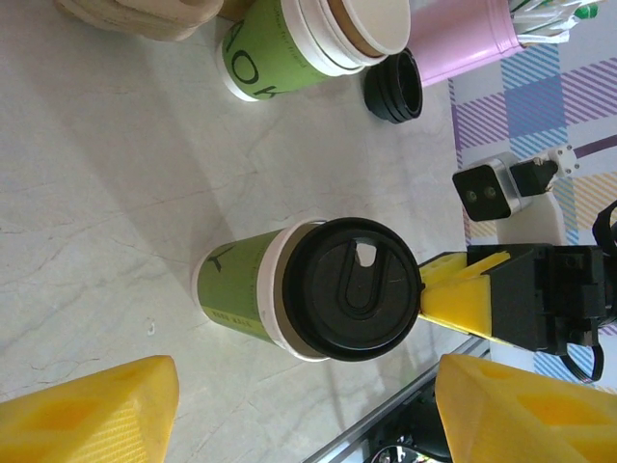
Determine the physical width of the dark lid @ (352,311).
approx. 8.4 cm
